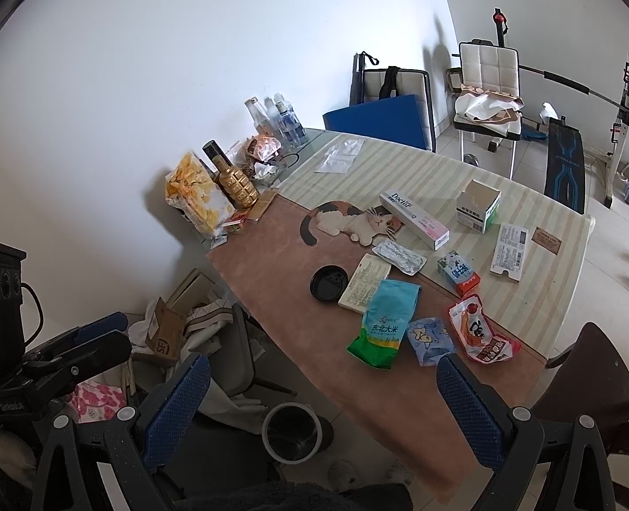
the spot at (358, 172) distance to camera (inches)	32.0
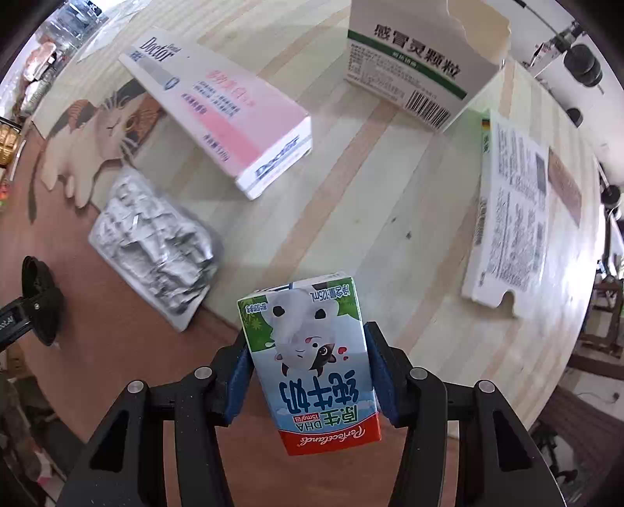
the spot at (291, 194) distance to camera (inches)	5.4
